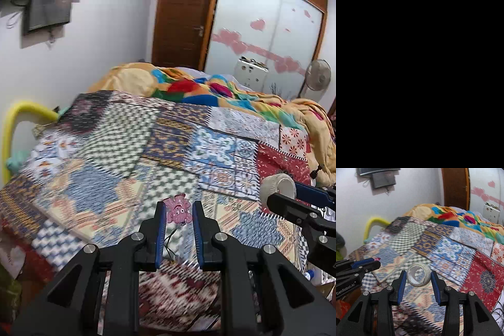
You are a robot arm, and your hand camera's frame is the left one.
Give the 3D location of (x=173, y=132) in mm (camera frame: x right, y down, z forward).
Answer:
(17, -104, 459)

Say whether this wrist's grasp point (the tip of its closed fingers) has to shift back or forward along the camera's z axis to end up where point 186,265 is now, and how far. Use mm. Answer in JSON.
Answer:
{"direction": "forward", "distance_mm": 113}

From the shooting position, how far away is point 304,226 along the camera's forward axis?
0.08m

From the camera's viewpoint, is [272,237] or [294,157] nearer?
[272,237]

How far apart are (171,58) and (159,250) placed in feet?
9.33

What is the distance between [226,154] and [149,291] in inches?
15.60

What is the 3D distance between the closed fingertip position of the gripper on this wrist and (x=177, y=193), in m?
0.22

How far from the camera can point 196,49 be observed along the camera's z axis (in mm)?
1981

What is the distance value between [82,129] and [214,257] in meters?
0.54

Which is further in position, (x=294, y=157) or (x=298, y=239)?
(x=294, y=157)

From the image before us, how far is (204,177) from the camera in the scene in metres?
0.38

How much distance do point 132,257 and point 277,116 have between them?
2.154ft

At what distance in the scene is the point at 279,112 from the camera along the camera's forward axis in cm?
48.9

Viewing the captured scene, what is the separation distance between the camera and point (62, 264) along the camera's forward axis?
0.671ft

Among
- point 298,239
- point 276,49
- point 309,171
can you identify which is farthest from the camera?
point 276,49

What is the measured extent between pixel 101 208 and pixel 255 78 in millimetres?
1822

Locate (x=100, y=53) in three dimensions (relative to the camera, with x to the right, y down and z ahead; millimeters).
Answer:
(-732, -1183, 1220)

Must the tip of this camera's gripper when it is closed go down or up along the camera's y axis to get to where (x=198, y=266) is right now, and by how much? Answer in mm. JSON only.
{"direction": "down", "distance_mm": 144}

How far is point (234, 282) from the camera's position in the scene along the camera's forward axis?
47 millimetres

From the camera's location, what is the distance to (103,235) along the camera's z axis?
27.0 centimetres

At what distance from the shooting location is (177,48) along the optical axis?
80.84 inches

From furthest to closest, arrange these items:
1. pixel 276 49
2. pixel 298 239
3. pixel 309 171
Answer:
pixel 276 49
pixel 309 171
pixel 298 239

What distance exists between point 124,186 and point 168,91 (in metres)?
0.48

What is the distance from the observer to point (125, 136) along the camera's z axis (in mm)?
462

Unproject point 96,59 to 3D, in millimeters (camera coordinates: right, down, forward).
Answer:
(-751, -1101, 1220)

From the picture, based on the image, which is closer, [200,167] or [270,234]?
[270,234]

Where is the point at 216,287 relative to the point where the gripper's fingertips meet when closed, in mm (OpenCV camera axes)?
(71, 181, 83)
